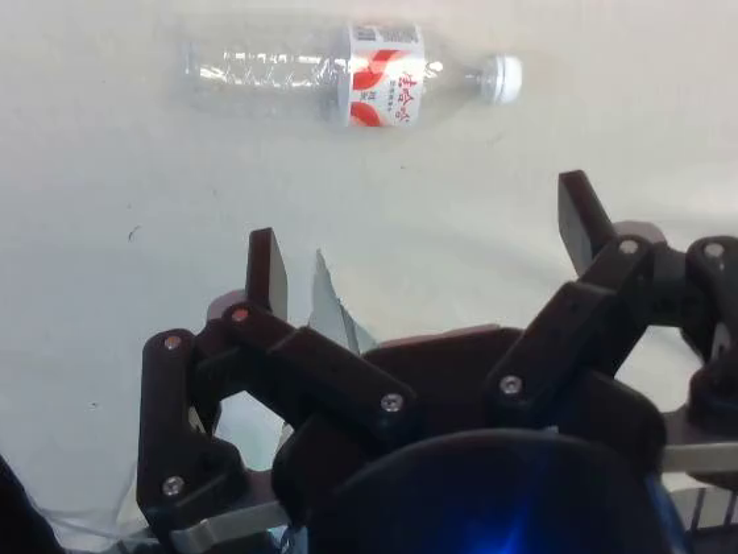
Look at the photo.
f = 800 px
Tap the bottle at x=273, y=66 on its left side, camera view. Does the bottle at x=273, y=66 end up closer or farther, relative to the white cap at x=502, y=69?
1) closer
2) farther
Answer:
1
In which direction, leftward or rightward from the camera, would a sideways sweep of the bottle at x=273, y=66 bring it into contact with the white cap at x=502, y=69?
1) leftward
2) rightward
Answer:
2
